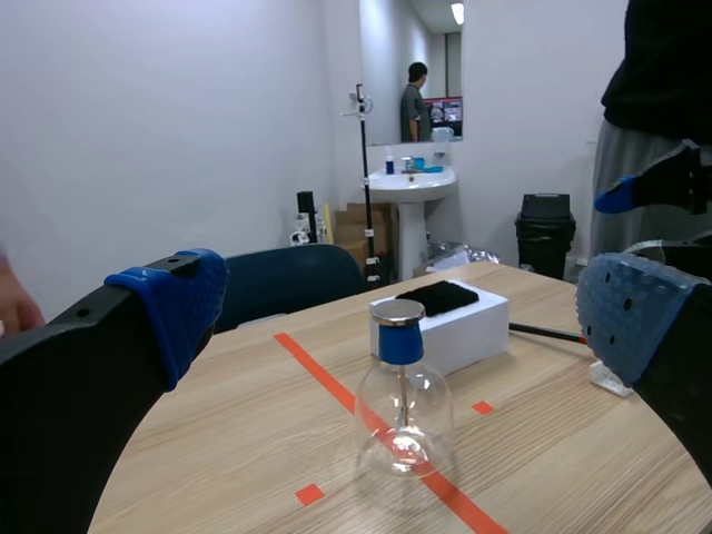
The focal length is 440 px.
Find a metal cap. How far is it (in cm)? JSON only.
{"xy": [398, 312], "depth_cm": 38.1}
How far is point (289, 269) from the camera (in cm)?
91.6
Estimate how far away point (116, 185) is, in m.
1.349
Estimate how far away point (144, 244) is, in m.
1.443
